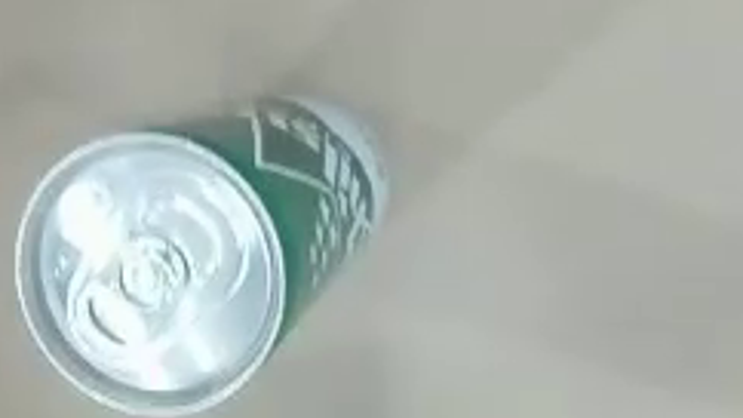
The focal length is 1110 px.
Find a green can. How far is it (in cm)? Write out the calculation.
Pixel: (179, 247)
Edge pixels: (176, 124), (235, 385)
Apparent span = sqrt((235 - 176)^2 + (385 - 124)^2) = 268 px
Physical span: about 4.8 cm
Depth = focal length * physical span / apparent span = 1110 * 4.8 / 268 = 19.9 cm
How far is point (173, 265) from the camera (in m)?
0.194
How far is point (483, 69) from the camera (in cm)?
30.4
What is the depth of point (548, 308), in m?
0.323
